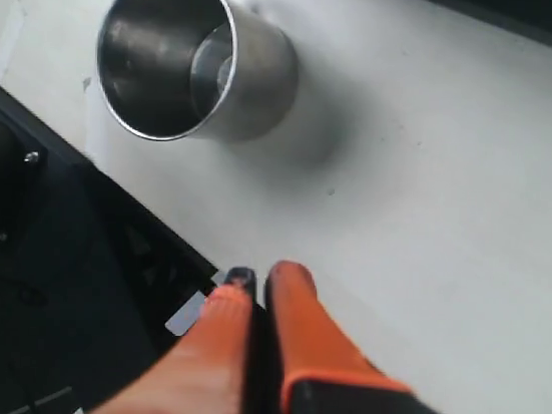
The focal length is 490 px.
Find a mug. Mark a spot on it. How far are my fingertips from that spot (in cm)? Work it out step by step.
Where the fingertips would meet: pixel (264, 302), depth ≈ 12.0 cm
Mug: pixel (248, 71), depth ≈ 23.7 cm
Forward = object depth - fingertip depth = 23.7 - 12.0 = 11.7 cm
Right of the fingertips ≈ -0.8 cm
Down from the fingertips ≈ -7.9 cm
Total distance = √(forward² + right² + down²) = √(11.7² + (-0.8)² + (-7.9)²) = 14.1 cm
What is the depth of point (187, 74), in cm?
32.6
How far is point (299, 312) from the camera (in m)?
0.092
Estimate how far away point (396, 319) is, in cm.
27.0
